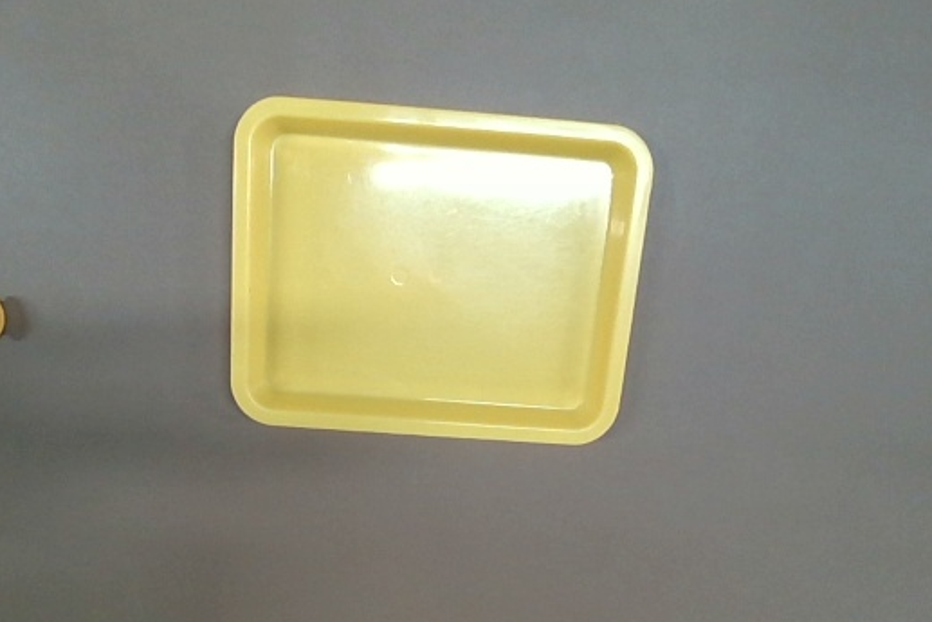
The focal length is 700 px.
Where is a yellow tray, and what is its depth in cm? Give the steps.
Location: (438, 264)
Endpoints: (234, 257), (635, 287)
Size in pixels = √((635 - 234)² + (287 - 257)²) = 402 px
Physical size ≈ 33.1 cm
Depth = focal length · physical size / size in pixels = 700 · 33.1 / 402 = 57.6 cm
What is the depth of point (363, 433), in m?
0.627
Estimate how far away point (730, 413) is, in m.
0.628
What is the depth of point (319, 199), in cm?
58.0
